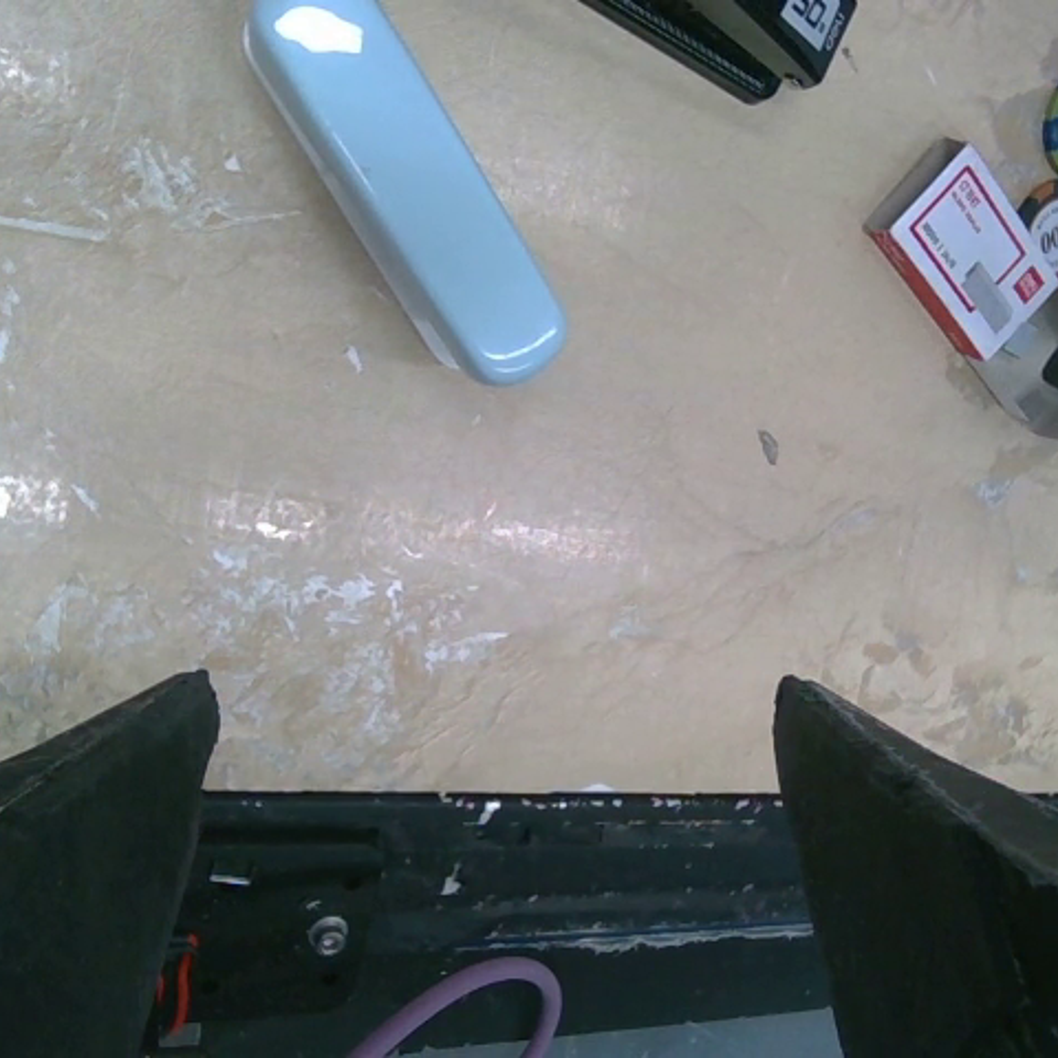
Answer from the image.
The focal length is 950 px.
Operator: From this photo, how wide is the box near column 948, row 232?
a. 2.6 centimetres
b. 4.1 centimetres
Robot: b.
